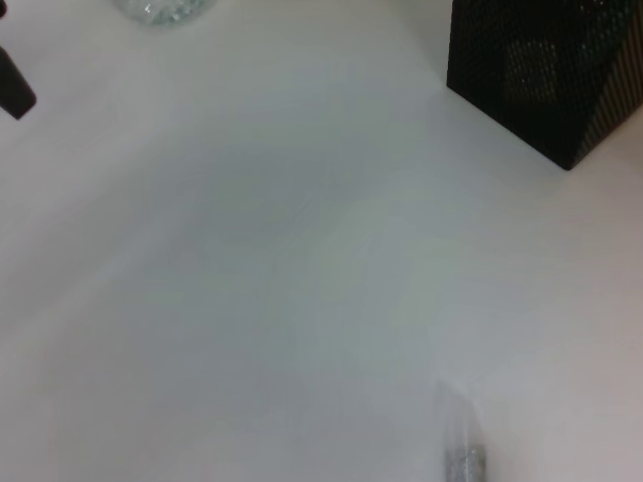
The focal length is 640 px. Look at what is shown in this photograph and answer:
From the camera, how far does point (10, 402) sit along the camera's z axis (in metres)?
0.266

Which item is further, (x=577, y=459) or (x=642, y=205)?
(x=642, y=205)

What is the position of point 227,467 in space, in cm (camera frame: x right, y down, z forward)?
(-3.5, 8.5, 24.3)

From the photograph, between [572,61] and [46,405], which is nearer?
[572,61]

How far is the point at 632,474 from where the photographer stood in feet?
0.738

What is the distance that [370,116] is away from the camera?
30.5 cm

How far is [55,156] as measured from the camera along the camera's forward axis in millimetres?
319

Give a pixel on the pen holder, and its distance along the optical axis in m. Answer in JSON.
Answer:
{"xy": [553, 60], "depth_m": 0.237}

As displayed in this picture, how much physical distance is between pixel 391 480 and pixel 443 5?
0.753 feet

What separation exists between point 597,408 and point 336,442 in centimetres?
9.6

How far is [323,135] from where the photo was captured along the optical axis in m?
0.304

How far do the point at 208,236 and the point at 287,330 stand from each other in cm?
5.8

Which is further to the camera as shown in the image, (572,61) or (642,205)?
(642,205)

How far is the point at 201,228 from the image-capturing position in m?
0.290

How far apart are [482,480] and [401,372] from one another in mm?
47

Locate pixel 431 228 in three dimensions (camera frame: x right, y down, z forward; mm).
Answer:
(47, -5, 276)

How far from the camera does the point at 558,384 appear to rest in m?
0.241

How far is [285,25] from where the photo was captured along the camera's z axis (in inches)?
13.31
